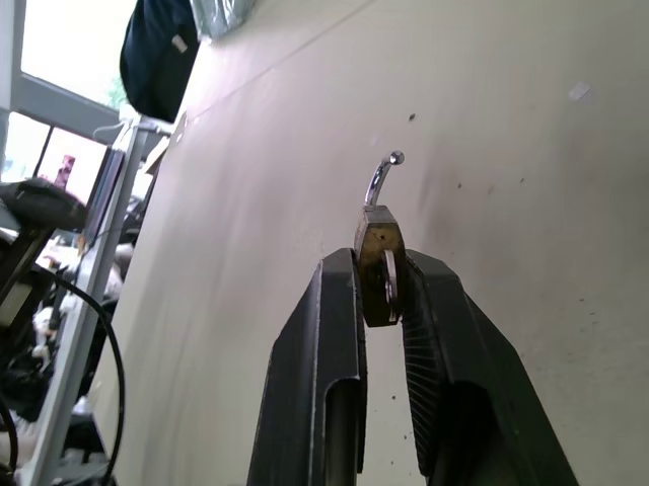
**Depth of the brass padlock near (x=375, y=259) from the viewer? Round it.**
The z-distance from the camera to the brass padlock near (x=375, y=259) is 9 cm.

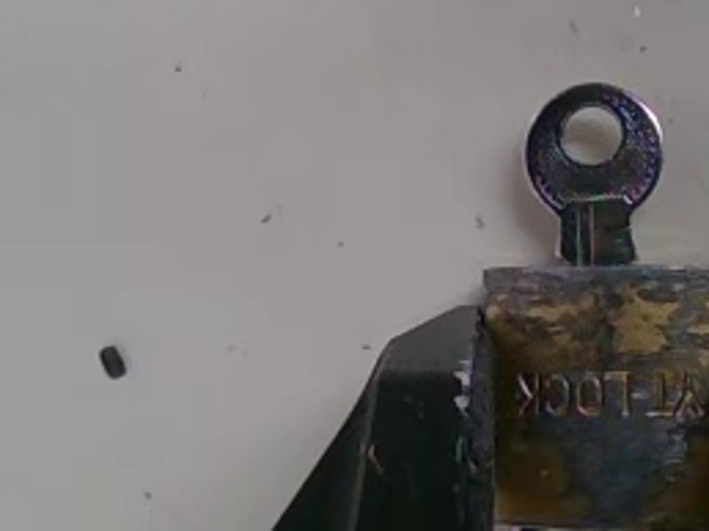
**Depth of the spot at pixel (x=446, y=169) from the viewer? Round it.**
The z-distance from the camera to the spot at pixel (x=446, y=169) is 11 cm.

